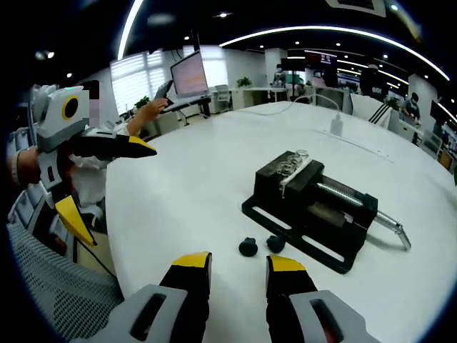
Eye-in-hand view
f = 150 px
1. Depth reading at the small black rubber stopper at (248, 248)?
Around 13.4 cm.
2. How wide must the gripper open to fit around the small black rubber stopper at (248, 248)?
Around 1.8 cm across.
